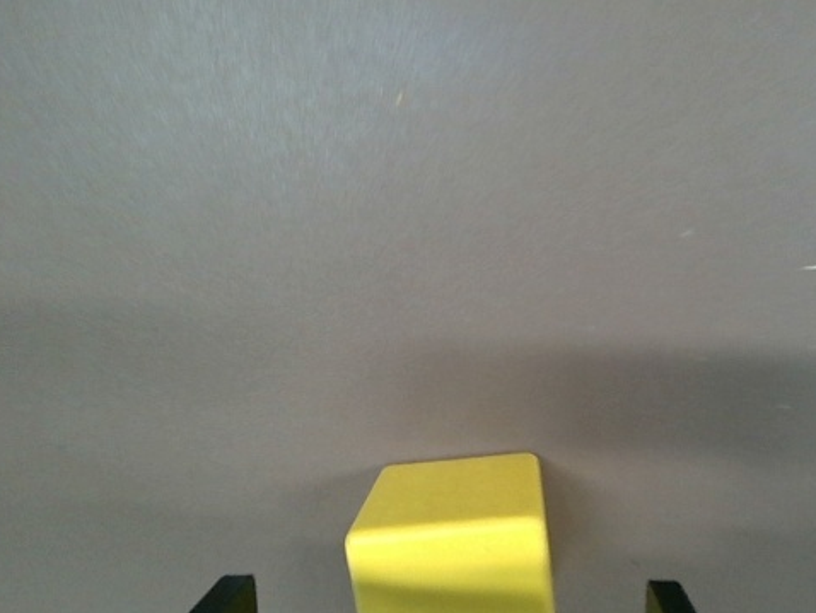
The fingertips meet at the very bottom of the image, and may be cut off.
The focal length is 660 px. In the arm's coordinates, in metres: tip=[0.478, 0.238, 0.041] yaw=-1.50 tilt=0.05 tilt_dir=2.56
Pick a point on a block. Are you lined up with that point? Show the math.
Block: at (458, 581)
Where the gripper would land: (457, 596)
Offset right in the image ≈ 0.001 m
Offset up in the image ≈ 0.009 m
Image right, in the arm's axes = (cos(yaw), sin(yaw)) = (cos(-1.50), sin(-1.50)) = (0.071, -0.997)
Image up, in the arm's axes = (-sin(yaw), cos(yaw)) = (0.997, 0.071)
Move = offset right * image right + offset up * image up = 0.001 * (0.071, -0.997) + 0.009 * (0.997, 0.071) = (0.009, 0.000) m
Goal = tip + move = (0.478, 0.238) + (0.009, 0.000) = (0.487, 0.238) m
Distance to move = sqrt(0.009^2 + 0.000^2) = 0.009 m
Lined up (within 0.02 m)? 0.009 < 0.02, so yes
